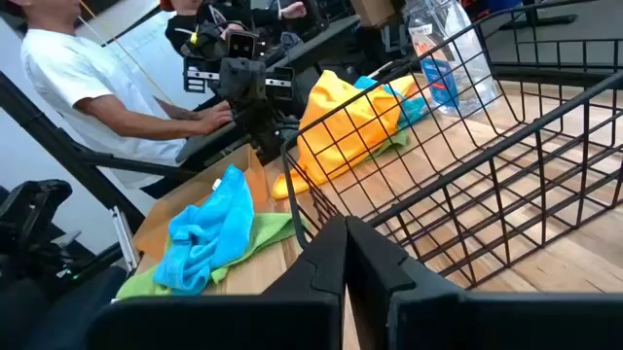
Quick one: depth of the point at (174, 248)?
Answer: 47.9 centimeters
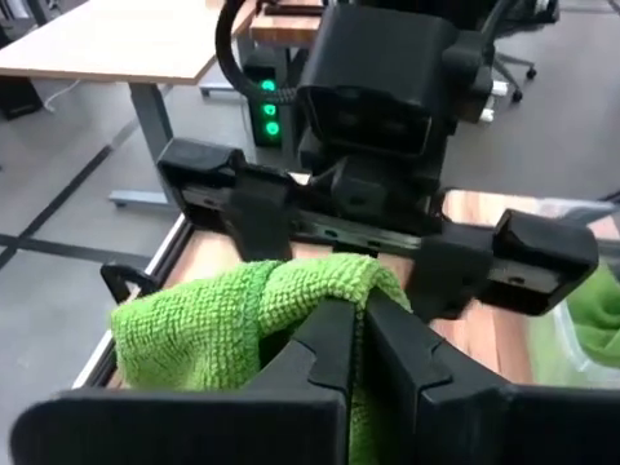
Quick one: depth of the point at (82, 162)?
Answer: 243.0 centimeters
